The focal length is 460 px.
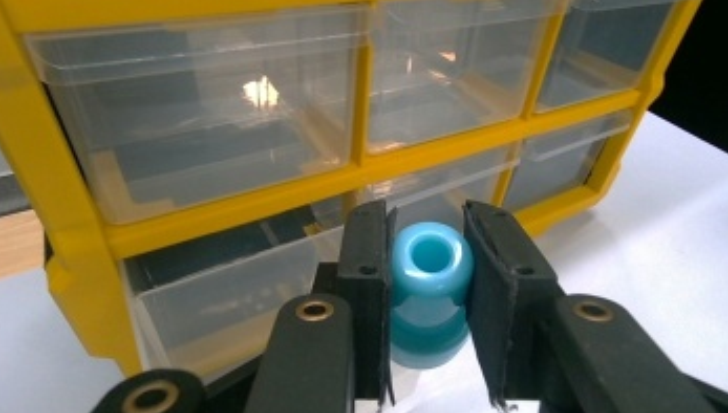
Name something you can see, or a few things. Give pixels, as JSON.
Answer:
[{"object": "small light-blue spool", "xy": [429, 294]}]

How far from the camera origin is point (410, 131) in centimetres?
24.7

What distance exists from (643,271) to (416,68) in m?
0.270

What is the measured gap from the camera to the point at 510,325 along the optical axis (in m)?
0.067

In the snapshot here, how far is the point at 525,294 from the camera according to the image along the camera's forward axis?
0.066m

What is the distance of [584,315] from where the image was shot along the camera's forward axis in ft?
0.198

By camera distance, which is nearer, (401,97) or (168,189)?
(168,189)

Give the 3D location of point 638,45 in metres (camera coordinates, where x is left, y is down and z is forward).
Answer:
(-0.188, -0.111, 0.305)

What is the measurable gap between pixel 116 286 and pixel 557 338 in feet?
0.613

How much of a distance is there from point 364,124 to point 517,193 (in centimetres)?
17.6

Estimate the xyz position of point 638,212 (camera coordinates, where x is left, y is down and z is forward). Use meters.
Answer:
(-0.257, 0.006, 0.415)

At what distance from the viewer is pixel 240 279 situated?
220 millimetres

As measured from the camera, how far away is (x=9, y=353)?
0.900 feet

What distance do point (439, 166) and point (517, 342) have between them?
0.667 ft

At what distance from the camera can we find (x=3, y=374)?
0.265 meters

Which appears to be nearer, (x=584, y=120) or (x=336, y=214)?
(x=336, y=214)

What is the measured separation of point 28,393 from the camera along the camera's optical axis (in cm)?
25.7

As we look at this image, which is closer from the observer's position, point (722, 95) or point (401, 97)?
point (401, 97)
